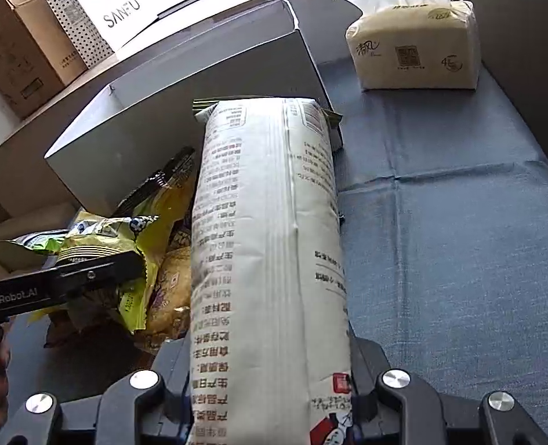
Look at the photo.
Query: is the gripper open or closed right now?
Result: open, around a white package
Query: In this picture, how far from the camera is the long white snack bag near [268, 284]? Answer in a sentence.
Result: The image puts the long white snack bag near [268, 284] at a depth of 8.6 cm.
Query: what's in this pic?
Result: A gripper holds a long white package with printed text over a dark blue cloth, with a white box, some shiny yellow wrappers and a cream-colored pack behind it.
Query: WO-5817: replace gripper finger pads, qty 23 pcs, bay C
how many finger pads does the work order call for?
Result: 23 pcs
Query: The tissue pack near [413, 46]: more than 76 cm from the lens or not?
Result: no
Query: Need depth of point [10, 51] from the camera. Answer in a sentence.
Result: The camera sees point [10, 51] at a depth of 68.8 cm.
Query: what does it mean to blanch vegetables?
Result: boil briefly, then chill in ice water
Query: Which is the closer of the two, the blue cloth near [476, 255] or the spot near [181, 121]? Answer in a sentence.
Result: From the camera's viewpoint, the closer of the blue cloth near [476, 255] and the spot near [181, 121] is the blue cloth.
